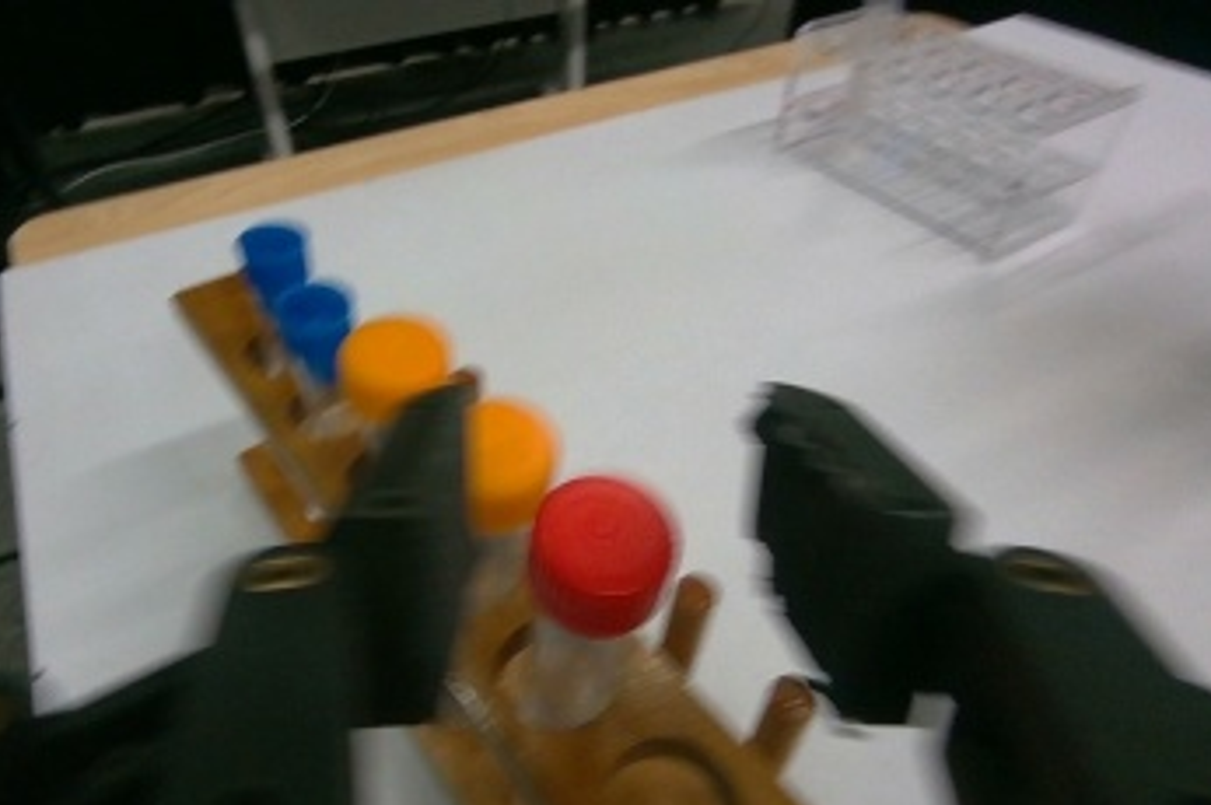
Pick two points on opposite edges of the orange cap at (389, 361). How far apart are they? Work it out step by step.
True span: about 2.3 cm
Edges: (343, 395), (440, 326)
Span in the image = sqrt((440 - 343)^2 + (395 - 326)^2) = 119 px
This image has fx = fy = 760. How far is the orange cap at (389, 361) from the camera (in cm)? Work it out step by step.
Depth = focal length * true span / span in the image = 760 * 2.3 / 119 = 14.7 cm
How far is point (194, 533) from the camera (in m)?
0.270
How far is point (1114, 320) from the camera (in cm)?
35.7
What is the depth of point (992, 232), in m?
0.394
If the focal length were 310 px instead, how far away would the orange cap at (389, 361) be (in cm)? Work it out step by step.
Depth = focal length * true span / span in the image = 310 * 2.3 / 119 = 6.0 cm
